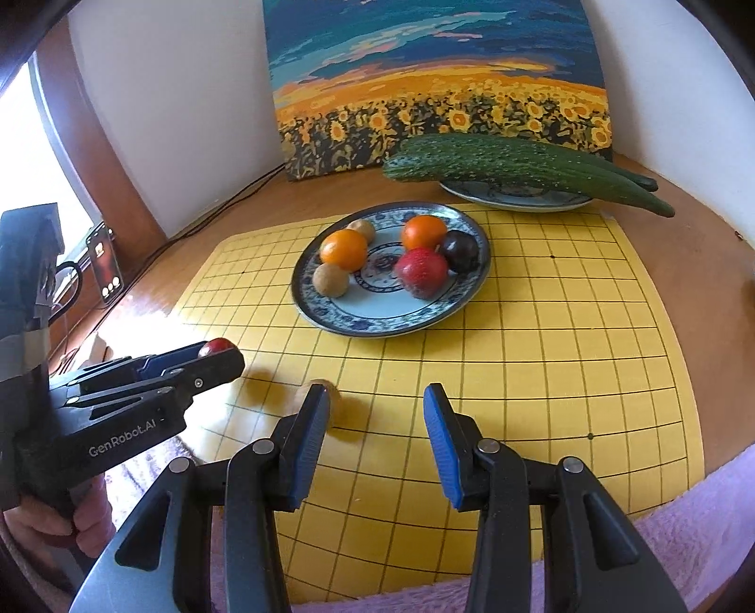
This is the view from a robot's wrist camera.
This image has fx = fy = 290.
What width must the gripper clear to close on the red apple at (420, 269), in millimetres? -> 31 mm.
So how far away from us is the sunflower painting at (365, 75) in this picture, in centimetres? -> 30 cm.
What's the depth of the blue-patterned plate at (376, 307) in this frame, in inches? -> 8 in.
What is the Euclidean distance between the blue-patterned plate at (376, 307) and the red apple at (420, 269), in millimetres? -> 43 mm.
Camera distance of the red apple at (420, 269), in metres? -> 0.17 m.
